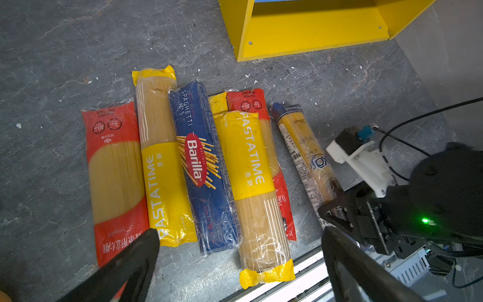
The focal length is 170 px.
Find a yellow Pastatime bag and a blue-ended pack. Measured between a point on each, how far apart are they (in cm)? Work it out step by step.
Yellow Pastatime bag: pixel (239, 129), depth ~ 30.6 cm
Blue-ended pack: pixel (210, 194), depth ~ 25.0 cm
Gap in the image plane ~ 10.3 cm
Depth gap = 30.6 - 25.0 = 5.6 cm
Distance = sqrt(gap in the image plane**2 + depth gap**2) = sqrt(10.3**2 + 5.6**2) = 11.7 cm
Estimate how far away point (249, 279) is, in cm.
25.7
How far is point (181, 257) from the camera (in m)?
0.29
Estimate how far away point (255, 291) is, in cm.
29.0
